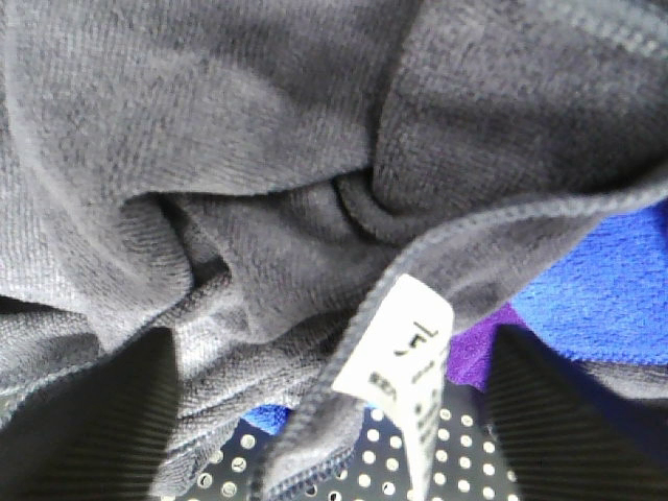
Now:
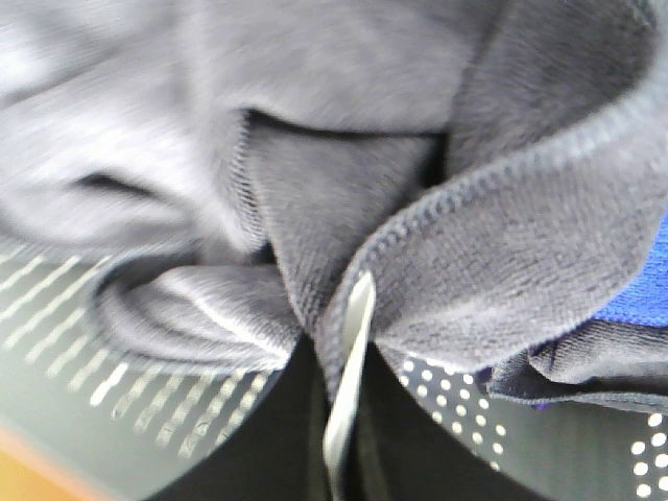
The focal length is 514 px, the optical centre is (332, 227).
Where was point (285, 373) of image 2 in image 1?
on the gripper
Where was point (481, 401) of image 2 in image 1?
[486, 444]
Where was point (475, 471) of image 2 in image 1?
on the gripper
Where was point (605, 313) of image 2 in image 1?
[601, 355]
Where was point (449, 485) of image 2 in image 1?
on the gripper
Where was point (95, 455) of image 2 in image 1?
out of view
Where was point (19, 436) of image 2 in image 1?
out of view
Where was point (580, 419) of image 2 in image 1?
hidden
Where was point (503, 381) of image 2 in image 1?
hidden
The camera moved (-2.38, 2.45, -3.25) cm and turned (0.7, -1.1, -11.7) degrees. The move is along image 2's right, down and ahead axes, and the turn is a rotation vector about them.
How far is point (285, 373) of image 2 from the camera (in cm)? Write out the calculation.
Match in image 1: it moves with the camera, so can't triangulate
Estimated depth ≈ 9.3 cm
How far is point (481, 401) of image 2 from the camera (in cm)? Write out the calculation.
Match in image 1: (486, 444)
Lens distortion: small
Without the rotation = (486, 444) rotated by (-0.7, 1.1, 11.7) degrees = (449, 481)
Disparity in y = 481 - 401 = 80 px
Pixels from centre = 481 - 227 = 254 px
Depth = (focal length · move down - pixels from centre · move ahead) / disparity = (514 · 2.45 - 254 · (-3.25)) / 80 = (1259.3 - (-825.5)) / 80 = 2084.8 / 80 = 26.1 cm
